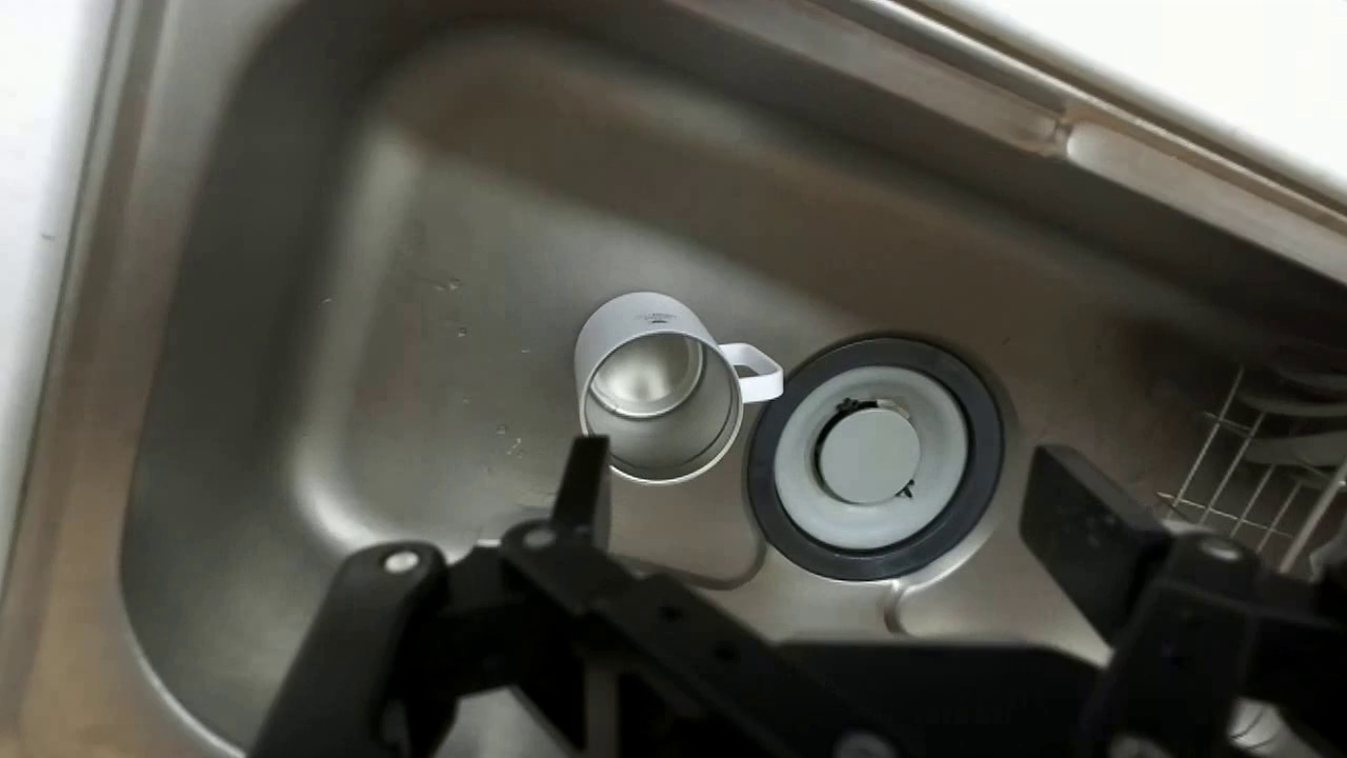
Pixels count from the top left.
how far is the drain at column 877, row 438 from the white mug at column 661, row 387 in real life
(Unit: cm)
Answer: 17.1
teleop here, will the drain at column 877, row 438 fit between the pads at 30 centimetres open?
Answer: Yes
How far from the camera would you say the drain at column 877, row 438 is? (Unit: cm)
Answer: 55.6
